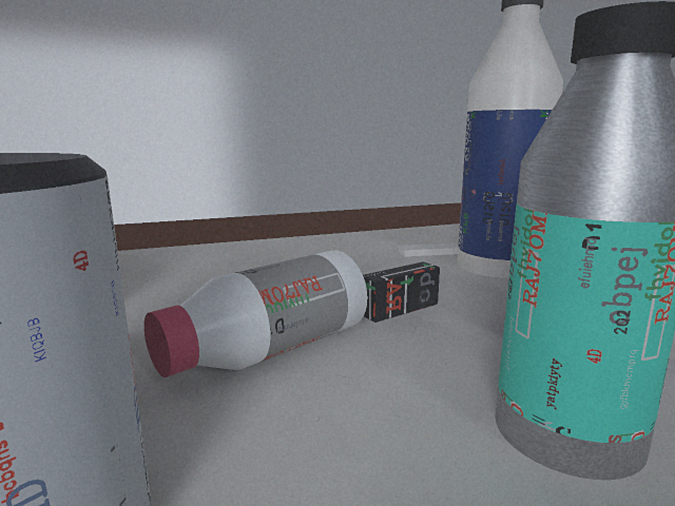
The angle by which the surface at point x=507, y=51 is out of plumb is 27 deg.
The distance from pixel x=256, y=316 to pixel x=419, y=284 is 0.13 m.
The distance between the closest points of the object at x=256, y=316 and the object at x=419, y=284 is 0.02 m.
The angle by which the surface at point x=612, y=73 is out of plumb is 25 deg.
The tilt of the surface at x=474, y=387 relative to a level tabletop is 0 deg.
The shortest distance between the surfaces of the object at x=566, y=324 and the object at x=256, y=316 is 0.09 m.
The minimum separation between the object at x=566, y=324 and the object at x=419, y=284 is 0.10 m.
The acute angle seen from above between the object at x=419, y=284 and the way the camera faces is 56 deg.
